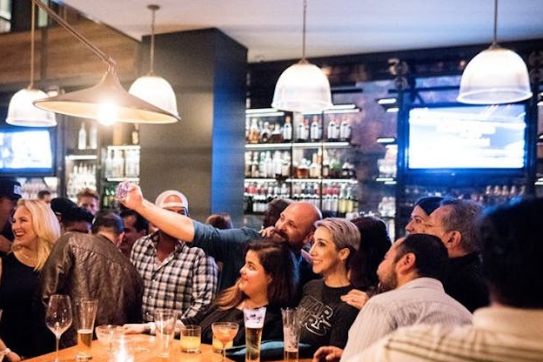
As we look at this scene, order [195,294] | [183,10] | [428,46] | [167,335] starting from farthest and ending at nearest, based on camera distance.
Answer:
[428,46]
[183,10]
[195,294]
[167,335]

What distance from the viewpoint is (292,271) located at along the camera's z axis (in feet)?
9.11

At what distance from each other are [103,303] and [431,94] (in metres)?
4.37

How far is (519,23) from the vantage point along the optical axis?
5088mm

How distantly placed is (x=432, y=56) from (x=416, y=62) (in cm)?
16

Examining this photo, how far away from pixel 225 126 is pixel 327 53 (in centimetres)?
137

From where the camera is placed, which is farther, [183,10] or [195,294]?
[183,10]

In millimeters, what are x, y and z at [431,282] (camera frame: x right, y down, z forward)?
(584, 375, 2169)

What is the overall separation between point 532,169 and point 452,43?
1.38 metres

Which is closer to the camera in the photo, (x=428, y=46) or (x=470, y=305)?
(x=470, y=305)

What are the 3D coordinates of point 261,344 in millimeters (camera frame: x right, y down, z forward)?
(-42, 681, 2384)

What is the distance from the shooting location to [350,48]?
5.90 meters

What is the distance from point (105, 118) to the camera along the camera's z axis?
111 inches

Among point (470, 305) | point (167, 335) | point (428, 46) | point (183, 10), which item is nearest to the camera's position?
point (167, 335)

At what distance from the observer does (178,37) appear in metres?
5.44

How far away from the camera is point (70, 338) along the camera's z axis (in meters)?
2.73

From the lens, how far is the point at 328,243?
9.16 ft

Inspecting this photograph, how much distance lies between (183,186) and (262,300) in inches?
110

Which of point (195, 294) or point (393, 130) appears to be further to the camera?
point (393, 130)

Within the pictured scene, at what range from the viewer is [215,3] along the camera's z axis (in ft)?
15.2

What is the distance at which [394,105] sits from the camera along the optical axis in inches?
239

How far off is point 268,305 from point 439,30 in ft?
11.5

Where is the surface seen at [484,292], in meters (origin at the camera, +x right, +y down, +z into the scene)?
(0.97, 0.51, 2.71)
